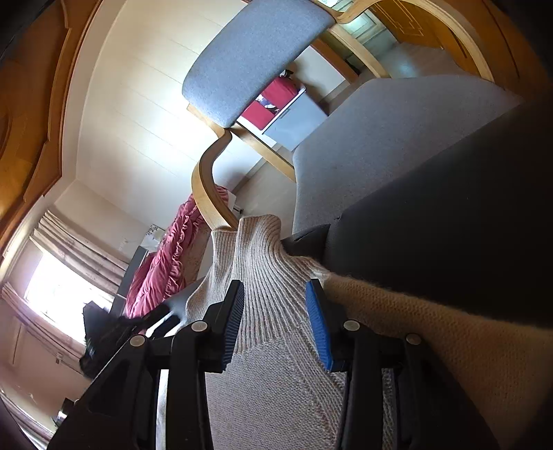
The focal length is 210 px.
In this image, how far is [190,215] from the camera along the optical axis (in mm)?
1744

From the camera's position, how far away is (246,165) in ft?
8.671

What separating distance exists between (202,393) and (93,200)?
445.3 cm

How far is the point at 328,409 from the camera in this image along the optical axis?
3.14 inches

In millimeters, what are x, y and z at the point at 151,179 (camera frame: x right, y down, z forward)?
(-1857, -834, 2849)

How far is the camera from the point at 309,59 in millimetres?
1607

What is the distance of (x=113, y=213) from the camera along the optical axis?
10.438 ft

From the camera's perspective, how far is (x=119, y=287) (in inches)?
106.14

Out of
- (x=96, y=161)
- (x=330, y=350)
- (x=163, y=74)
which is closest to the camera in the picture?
(x=330, y=350)

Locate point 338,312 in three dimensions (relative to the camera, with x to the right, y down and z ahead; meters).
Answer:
(0.030, 0.035, 0.088)

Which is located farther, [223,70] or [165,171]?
[165,171]

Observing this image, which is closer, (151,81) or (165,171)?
(151,81)

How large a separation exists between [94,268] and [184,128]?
256.2cm

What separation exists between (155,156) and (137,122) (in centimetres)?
59.2

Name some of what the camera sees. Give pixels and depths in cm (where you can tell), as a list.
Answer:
- ruffled pink cover (162,263): 138.7 cm
- chair (256,55): 41.3 cm
- tan fuzzy garment (431,338)
- cream ribbed sweater (263,276)

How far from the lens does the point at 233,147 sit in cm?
245.2

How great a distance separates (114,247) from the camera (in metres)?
2.955

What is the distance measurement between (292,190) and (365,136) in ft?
4.192
